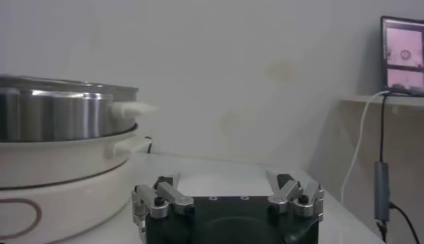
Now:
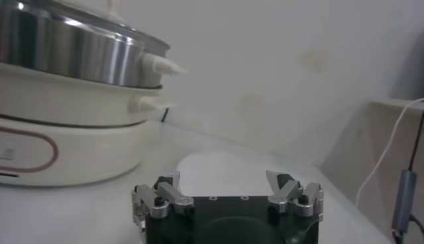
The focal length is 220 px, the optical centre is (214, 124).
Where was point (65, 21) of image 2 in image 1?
[33, 93]
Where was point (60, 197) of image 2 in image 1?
out of view
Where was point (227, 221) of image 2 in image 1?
on the gripper
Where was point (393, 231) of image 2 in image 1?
[377, 221]
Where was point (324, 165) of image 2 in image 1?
[310, 167]
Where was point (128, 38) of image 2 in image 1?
[96, 94]
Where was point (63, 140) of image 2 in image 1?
[45, 199]
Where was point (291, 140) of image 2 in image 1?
[275, 149]
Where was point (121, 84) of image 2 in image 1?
[96, 136]
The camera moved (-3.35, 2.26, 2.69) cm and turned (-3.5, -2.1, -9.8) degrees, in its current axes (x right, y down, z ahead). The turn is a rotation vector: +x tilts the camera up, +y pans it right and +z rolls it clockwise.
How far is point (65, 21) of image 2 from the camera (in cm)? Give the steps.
In image 1: (33, 93)
Lens distortion: small
With the camera's turn undone = (33, 93) rotated by (3.5, 2.1, 9.8) degrees = (52, 51)
Parallax in y = 51 - 21 = 30 px
Pixels from centre = 51 - 124 = -73 px
Depth = (focal length × move down - pixels from centre × move ahead) / parallax = (220 × 2.26 - (-73) × 2.69) / 30 = (497.2 - (-196.37)) / 30 = 693.57 / 30 = 23.1 cm
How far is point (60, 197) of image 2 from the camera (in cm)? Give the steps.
In image 1: out of view, so can't triangulate
Depth ≈ 27.4 cm
